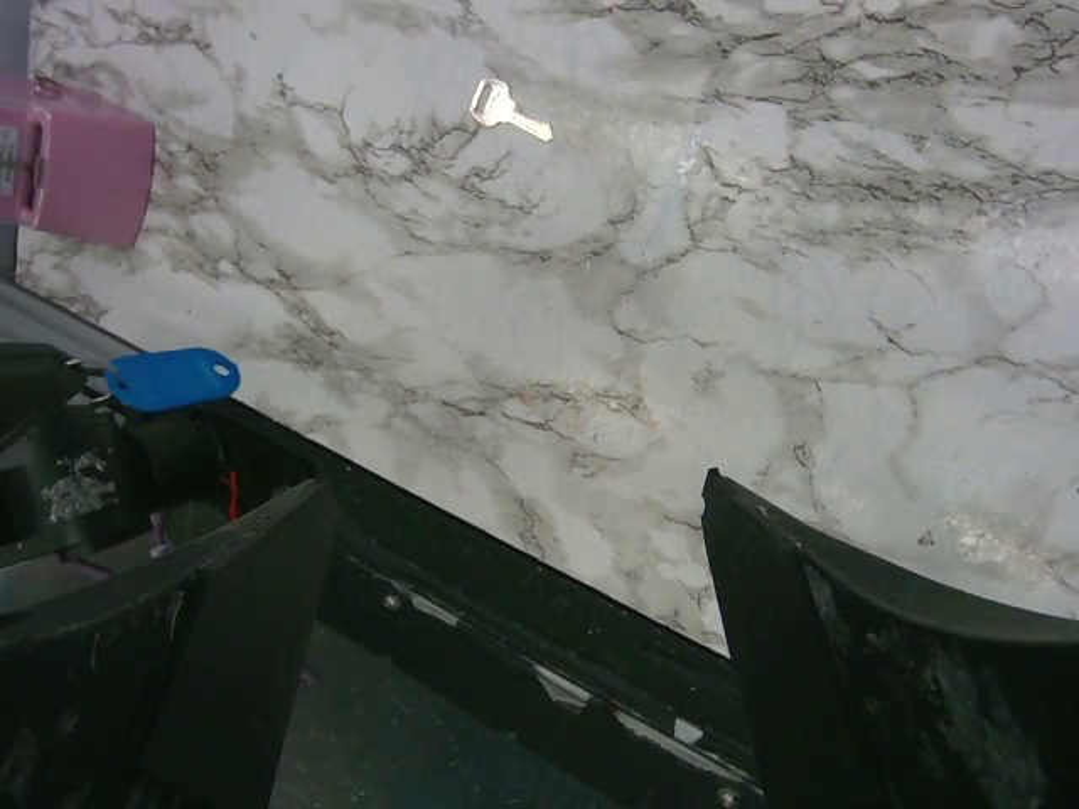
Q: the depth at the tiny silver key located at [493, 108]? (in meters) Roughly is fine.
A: 0.36m
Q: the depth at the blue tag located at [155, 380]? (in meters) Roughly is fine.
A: 0.22m
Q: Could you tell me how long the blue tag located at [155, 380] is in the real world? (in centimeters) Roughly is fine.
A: 4cm
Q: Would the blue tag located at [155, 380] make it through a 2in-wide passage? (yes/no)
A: yes
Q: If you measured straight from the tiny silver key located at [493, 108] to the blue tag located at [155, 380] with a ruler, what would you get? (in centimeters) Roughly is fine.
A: 24cm
